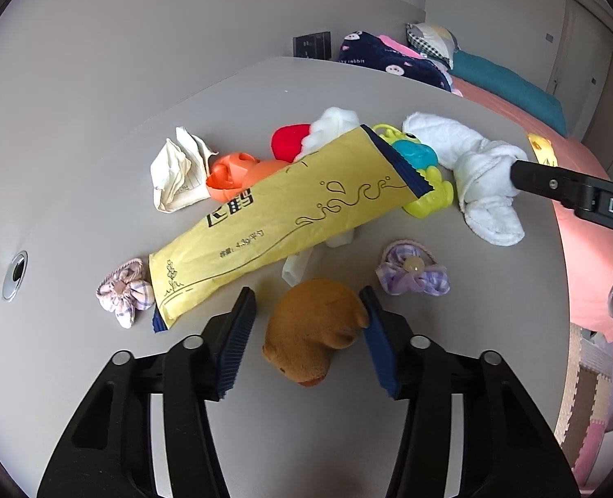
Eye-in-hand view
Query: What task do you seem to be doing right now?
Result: Picking up the brown object
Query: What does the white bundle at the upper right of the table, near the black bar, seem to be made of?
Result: It seems to be made of soft fabric, like a towel or cloth.
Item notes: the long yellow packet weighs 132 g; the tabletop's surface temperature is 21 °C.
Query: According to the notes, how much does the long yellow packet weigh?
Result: 132 g
Query: Estimate the camera's range to the long yellow wrapper at x=282, y=218. Reply in plain English.
Result: 9.7 cm, roughly.
Query: distance from camera to the crumpled paper at x=180, y=173? Reply in plain English.
Result: 15.4 cm or so.
Query: how far is it the point at x=315, y=328 to the orange toy at x=233, y=177
Reply in plain English.
Result: Best guess: 11.2 cm.
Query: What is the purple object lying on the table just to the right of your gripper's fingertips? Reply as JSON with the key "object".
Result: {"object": "hair tie"}
